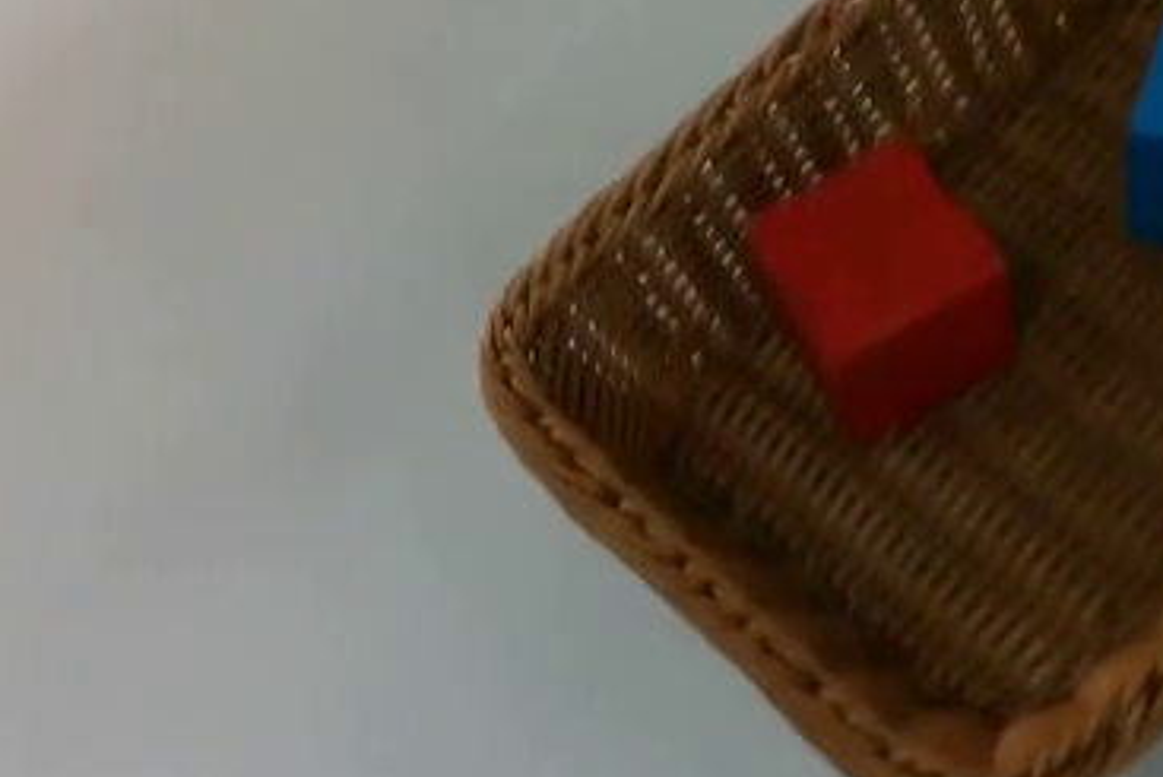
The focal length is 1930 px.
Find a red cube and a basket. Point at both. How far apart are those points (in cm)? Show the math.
Red cube: at (892, 287), depth ≈ 47.0 cm
Basket: at (990, 597), depth ≈ 48.8 cm
Difference across the image ≈ 8.1 cm
Depth difference = 48.8 - 47.0 = 1.8 cm
Straight-line distance = √(difference across the image² + depth difference²) = √(8.1² + 1.8²) = 8.3 cm
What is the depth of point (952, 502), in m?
0.50
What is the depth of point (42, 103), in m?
0.61
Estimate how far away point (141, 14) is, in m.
0.62
